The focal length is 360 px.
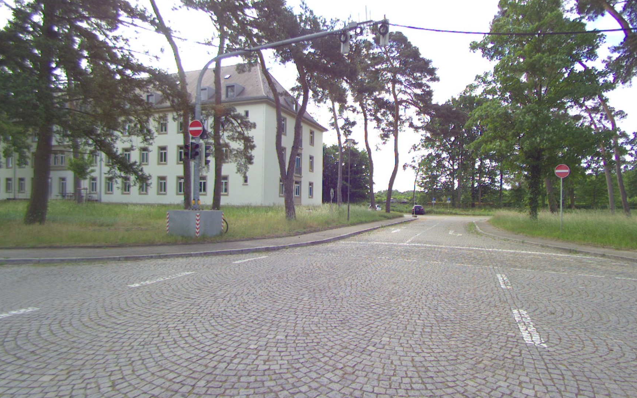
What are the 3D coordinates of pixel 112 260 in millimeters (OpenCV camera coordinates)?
(-5049, 1452, 9052)

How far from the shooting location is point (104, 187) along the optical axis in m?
47.9

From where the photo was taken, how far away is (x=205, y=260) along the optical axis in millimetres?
8906

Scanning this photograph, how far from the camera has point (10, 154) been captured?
55107mm

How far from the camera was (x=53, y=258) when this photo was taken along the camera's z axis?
9236 millimetres

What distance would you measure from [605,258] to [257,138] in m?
33.2

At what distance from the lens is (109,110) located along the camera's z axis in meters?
15.5

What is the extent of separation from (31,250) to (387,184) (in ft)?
113

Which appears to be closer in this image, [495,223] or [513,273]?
[513,273]

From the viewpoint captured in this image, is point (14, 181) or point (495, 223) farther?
point (14, 181)

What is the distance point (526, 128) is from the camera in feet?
64.5

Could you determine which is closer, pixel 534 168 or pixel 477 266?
pixel 477 266

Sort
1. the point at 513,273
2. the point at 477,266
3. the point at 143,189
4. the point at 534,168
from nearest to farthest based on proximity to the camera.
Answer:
1. the point at 513,273
2. the point at 477,266
3. the point at 534,168
4. the point at 143,189

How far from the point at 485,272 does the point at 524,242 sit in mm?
8788

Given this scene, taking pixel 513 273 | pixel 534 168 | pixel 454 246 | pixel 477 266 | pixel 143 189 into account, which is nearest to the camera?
pixel 513 273

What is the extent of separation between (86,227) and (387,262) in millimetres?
12709

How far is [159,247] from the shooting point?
432 inches

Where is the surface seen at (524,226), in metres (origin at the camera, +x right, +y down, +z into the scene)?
(10.85, 1.40, 18.73)

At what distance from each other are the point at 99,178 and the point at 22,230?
131ft

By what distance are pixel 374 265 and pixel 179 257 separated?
16.3 feet

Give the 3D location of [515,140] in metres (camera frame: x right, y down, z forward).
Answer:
(10.87, -3.12, 19.64)

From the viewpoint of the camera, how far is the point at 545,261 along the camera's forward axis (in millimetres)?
9674

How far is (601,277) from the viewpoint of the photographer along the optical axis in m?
7.60
